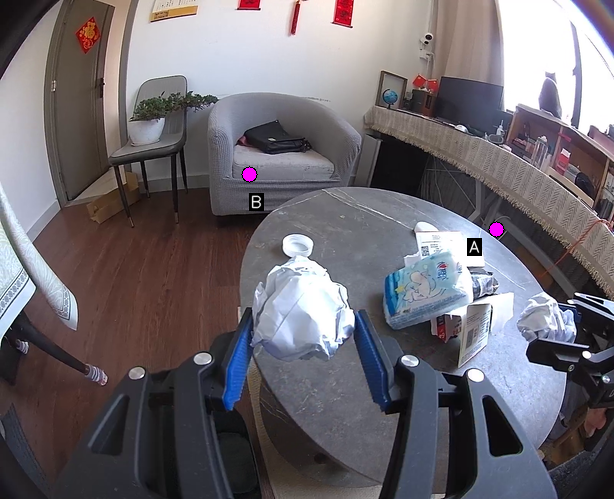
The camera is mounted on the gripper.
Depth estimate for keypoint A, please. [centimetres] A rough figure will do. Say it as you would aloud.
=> Ninety-four centimetres.
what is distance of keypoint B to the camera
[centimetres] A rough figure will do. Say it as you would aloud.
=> Ninety-six centimetres.
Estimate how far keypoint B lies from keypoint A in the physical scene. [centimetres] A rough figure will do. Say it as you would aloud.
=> One hundred twenty-seven centimetres.
